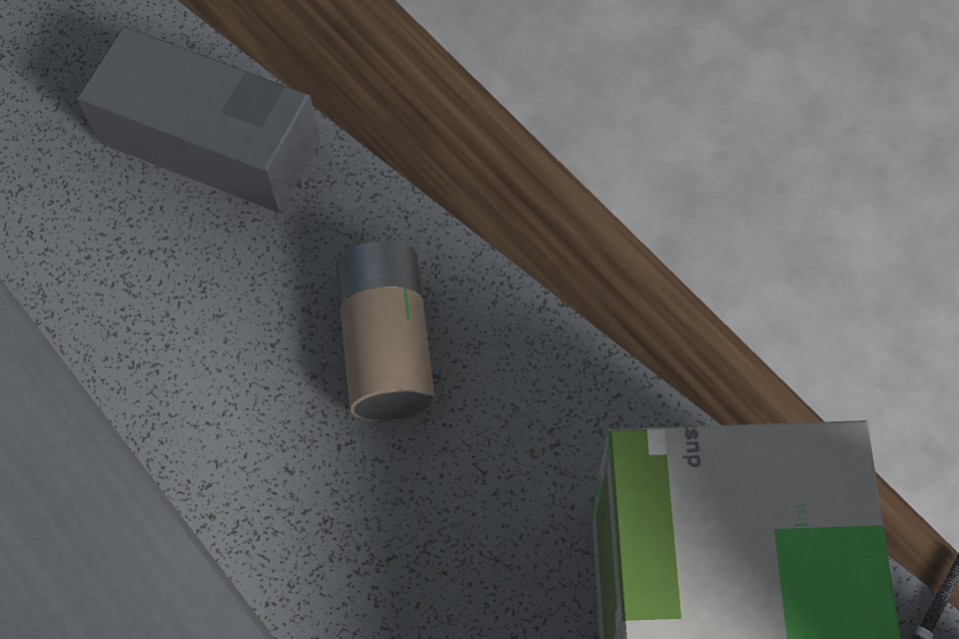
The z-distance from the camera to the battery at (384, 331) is 42.0 centimetres.
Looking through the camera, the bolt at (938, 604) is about 40.5 centimetres away.
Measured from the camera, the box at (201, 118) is 44.7 centimetres away.
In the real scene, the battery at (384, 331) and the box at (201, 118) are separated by 9.5 centimetres, point to point.
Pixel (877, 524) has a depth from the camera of 34.1 centimetres.
